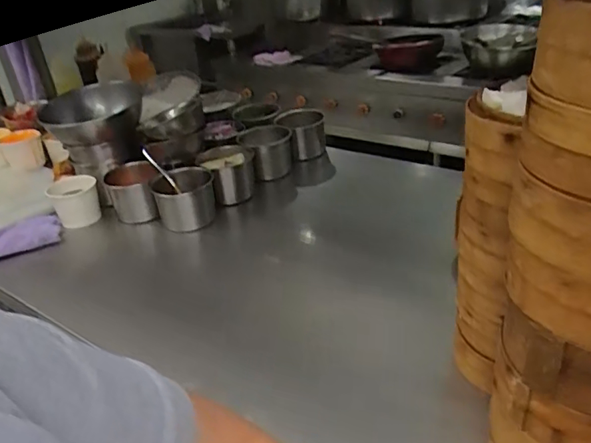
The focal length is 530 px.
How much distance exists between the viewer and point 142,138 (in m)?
1.05

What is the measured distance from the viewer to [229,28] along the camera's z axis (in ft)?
8.58

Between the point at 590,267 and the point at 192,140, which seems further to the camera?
the point at 192,140

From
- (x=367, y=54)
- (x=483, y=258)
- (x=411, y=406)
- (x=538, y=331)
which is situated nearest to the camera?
(x=538, y=331)

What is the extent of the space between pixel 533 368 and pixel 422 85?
166.0 centimetres

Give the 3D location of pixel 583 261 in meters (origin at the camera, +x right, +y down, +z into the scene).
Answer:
(0.181, 0.025, 0.330)

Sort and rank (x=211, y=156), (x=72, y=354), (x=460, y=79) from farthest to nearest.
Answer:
(x=460, y=79) → (x=211, y=156) → (x=72, y=354)

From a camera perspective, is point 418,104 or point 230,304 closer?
point 230,304

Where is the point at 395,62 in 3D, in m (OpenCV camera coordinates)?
(0.385, -0.613, 2.024)

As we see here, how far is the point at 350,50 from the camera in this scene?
7.133 feet

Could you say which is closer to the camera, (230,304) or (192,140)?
(230,304)

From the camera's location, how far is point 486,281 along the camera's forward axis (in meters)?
0.53

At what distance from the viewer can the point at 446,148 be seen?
1.94 m

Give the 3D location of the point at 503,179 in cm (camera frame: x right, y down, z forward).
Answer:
(18.2, -3.7, 46.1)

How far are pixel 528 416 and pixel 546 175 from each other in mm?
203

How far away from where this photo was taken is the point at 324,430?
62.8 centimetres

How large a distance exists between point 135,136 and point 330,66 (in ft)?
4.19

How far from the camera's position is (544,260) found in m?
0.35

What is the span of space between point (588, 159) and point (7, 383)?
31.5cm

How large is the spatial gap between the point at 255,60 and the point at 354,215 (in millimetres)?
1476

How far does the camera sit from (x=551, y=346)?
14.53 inches

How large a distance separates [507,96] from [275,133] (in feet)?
2.53

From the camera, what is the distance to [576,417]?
1.254ft
